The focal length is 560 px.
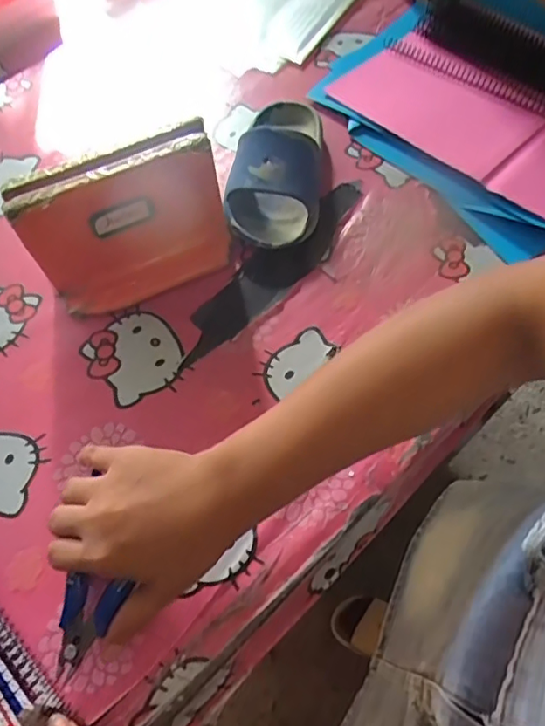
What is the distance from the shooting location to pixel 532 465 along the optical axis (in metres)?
1.286

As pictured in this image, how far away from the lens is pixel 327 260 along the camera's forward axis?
19.54 inches

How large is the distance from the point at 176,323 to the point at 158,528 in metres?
0.204

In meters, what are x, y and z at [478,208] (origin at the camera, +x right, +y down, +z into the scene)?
(0.187, -0.140, 0.511)

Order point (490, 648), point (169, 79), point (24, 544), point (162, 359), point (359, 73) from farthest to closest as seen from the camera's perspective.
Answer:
point (169, 79), point (359, 73), point (162, 359), point (24, 544), point (490, 648)

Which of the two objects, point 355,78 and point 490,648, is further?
point 355,78

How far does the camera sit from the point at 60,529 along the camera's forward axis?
34.5 centimetres

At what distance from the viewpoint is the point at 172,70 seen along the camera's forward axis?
0.820 meters

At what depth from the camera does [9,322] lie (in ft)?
1.591

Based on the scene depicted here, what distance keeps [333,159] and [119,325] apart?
26.6cm

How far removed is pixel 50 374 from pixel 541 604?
38.6 centimetres

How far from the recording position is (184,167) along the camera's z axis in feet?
1.401

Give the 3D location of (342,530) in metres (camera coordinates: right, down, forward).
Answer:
(0.049, 0.116, 0.390)

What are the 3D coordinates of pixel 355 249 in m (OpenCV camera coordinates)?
(0.074, -0.101, 0.502)

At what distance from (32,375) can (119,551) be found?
0.680 ft

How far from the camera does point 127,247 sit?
1.516 ft

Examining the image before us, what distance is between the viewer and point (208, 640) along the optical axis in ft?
1.184

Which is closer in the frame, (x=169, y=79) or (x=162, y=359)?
(x=162, y=359)

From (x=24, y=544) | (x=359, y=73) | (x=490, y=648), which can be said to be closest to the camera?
(x=490, y=648)

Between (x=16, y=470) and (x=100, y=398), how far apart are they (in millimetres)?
81

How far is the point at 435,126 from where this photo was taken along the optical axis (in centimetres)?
71.6

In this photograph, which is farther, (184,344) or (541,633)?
(184,344)

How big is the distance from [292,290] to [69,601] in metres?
0.290
